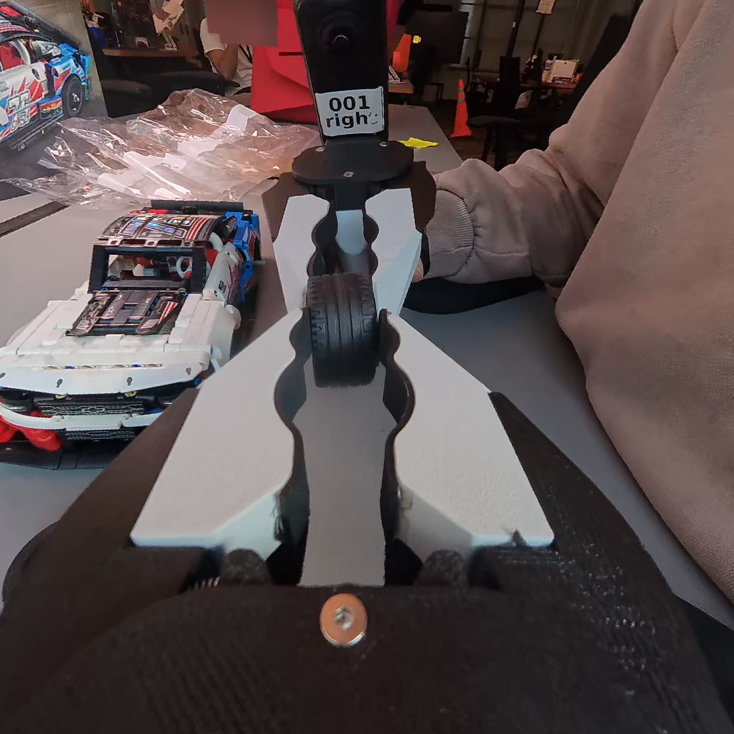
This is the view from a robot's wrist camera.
Point 58,101 and the black tyre at 342,329 are 65cm apart.
The distance from the camera to the black tyre at 342,329 is 13cm.
Weighing the white lego car at 116,339 against the grey table at 486,364 for camera distance, the nearer is the white lego car.
Of the two, point 58,101 and point 700,384, the farther is point 58,101.
As the crow flies, point 498,270 to the grey table at 486,364 is 12cm.
Checking point 330,320 against point 522,272, the farther from the camera turns out to be point 522,272.
The camera is separated from point 297,332 by 12cm.
The distance between the lens and point 593,297 is 29cm.
